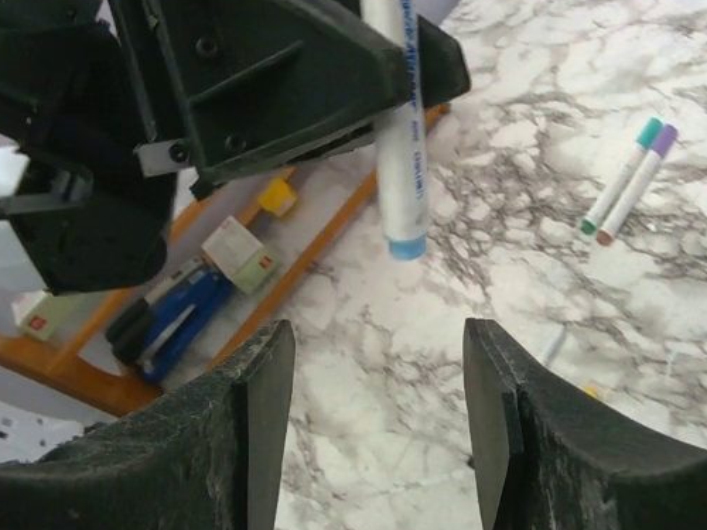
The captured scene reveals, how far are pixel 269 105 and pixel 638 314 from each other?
35.5cm

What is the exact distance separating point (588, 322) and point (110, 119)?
0.353 m

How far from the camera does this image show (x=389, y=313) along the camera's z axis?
590mm

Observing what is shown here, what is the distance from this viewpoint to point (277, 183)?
78.7cm

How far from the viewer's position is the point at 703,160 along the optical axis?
0.468 meters

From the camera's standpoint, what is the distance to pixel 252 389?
0.346 feet

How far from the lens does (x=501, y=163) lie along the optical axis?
0.612 meters

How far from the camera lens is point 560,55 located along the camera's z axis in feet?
2.133

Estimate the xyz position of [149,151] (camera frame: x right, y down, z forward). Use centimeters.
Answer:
(-6.3, -3.5, 19.5)

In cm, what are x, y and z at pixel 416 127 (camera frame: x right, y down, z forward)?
(1.6, -3.5, 15.4)

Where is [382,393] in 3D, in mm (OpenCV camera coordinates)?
(27, 113, 541)

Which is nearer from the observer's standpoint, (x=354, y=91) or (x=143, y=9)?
(x=354, y=91)

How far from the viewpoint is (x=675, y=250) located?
0.441 m

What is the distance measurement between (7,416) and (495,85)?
0.569 meters

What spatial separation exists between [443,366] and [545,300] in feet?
0.335

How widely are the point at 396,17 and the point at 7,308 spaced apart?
2.370 ft

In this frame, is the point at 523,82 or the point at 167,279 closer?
the point at 523,82

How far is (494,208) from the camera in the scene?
1.915 feet

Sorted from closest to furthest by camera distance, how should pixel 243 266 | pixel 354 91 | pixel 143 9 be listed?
1. pixel 354 91
2. pixel 143 9
3. pixel 243 266

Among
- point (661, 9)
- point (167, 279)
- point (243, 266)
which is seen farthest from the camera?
point (167, 279)

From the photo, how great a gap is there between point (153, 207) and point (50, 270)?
0.064 m

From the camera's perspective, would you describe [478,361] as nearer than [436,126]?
Yes

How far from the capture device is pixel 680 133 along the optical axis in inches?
19.54
